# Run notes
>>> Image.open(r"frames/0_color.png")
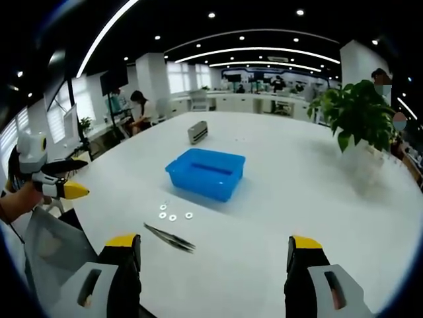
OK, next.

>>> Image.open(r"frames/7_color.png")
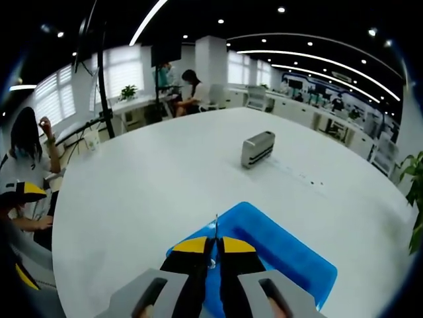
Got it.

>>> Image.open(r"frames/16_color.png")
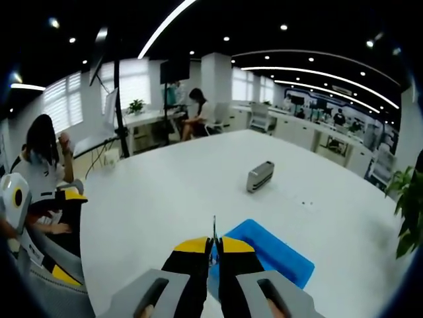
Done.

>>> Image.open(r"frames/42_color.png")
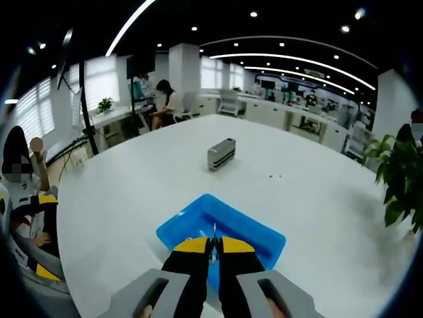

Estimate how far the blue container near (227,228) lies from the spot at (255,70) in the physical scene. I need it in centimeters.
Close to 692.6 cm.
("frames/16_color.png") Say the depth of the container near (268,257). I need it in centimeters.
It's roughly 22.2 cm from the lens.
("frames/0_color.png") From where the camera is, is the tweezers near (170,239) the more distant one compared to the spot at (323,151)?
no
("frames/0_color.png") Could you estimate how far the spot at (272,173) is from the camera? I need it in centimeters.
About 36.3 cm.
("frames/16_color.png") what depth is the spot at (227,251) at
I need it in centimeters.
Its depth is about 7.9 cm.
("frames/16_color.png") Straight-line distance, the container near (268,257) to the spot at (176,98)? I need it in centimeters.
They're about 177.8 cm apart.
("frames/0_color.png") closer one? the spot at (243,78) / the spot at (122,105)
The spot at (122,105) is the nearer one.
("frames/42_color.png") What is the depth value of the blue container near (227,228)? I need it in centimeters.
Estimated at 24.5 cm.
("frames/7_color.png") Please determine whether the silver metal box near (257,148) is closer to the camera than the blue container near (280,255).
no
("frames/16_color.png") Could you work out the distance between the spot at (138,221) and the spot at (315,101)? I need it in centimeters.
583.1 cm or so.
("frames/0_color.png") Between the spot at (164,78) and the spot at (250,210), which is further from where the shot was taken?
It's the spot at (164,78).
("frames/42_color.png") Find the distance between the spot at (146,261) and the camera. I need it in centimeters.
Looks like 18.3 cm.
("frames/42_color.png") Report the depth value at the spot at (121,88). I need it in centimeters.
It's roughly 295.2 cm from the lens.
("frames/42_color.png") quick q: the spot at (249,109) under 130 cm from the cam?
no
